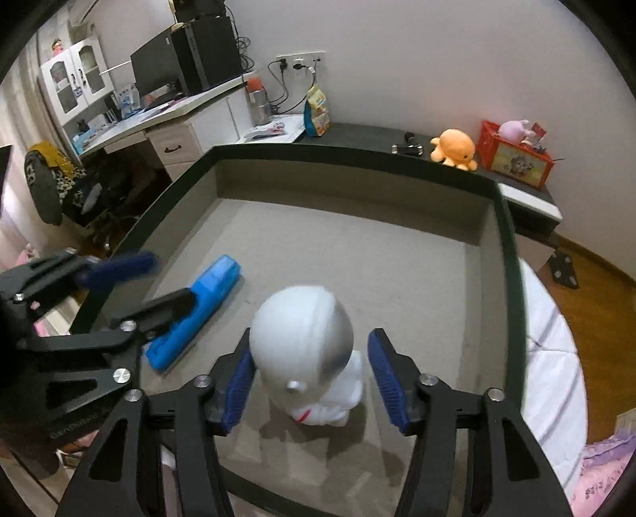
The picture puts the grey tray at pixel <505, 222> at a depth of 12.6 cm.
Judging by eye, the orange plush octopus at pixel <455, 149> is 68.8 cm from the camera.
Relative to the camera, the point at <429, 138> sits at a depth of 87.5 cm.
